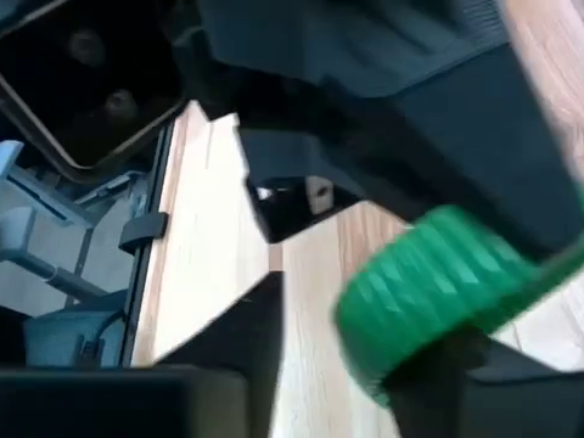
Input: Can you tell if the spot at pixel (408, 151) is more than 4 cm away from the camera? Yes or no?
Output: Yes
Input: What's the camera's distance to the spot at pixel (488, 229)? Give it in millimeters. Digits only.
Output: 68
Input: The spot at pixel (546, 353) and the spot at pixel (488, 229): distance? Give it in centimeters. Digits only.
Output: 15.8
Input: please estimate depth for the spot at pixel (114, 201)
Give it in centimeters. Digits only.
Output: 131.0
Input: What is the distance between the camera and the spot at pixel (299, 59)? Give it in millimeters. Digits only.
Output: 80
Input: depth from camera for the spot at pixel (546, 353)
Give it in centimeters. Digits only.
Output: 18.5
